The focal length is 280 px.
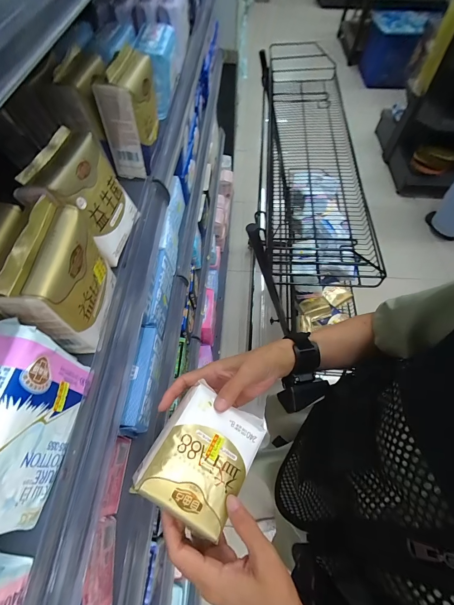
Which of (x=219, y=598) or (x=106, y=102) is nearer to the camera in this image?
(x=219, y=598)

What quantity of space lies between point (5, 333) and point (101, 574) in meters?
0.343

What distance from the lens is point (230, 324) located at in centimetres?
150.0

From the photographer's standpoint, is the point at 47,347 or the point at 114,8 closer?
the point at 47,347

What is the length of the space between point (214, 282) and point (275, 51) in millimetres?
884

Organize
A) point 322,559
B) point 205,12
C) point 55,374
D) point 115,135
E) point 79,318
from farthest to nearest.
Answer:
point 205,12, point 115,135, point 322,559, point 79,318, point 55,374

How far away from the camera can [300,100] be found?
3.257 feet

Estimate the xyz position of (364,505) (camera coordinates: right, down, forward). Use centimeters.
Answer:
(11.9, 17.6, 24.3)

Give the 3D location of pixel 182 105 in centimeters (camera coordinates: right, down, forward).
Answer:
(-9.1, -40.6, 58.0)

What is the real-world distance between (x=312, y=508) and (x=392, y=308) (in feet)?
0.849

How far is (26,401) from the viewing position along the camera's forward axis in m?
0.184

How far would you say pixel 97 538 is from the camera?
0.346m

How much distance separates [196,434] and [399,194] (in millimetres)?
2551

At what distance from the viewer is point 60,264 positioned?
0.210m

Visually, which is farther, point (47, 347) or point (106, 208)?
point (106, 208)

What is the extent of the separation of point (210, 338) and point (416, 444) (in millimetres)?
980

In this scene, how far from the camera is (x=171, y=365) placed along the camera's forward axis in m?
0.730

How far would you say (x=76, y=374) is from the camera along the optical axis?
0.240 metres

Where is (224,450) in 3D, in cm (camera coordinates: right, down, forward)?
(-0.3, 14.4, 27.3)

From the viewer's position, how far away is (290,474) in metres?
0.421

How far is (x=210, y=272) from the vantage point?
4.367ft

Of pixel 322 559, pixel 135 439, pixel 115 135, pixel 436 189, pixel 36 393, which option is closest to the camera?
pixel 36 393

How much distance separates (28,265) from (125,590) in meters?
0.477
